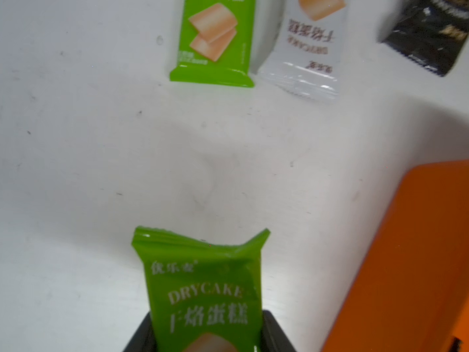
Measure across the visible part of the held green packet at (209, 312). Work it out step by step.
Physical size ~ 3.9 cm
Edges: (150, 311), (262, 313)
Apparent size = sqrt((262 - 150)**2 + (313 - 311)**2) = 112 px
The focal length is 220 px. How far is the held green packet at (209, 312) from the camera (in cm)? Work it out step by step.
Distance = focal length * physical size / apparent size = 220 * 3.9 / 112 = 7.7 cm
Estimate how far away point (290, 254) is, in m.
0.15
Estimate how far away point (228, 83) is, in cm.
14.3
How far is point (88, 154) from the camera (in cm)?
14.7
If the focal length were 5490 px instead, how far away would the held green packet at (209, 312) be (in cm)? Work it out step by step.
Distance = focal length * physical size / apparent size = 5490 * 3.9 / 112 = 191.2 cm
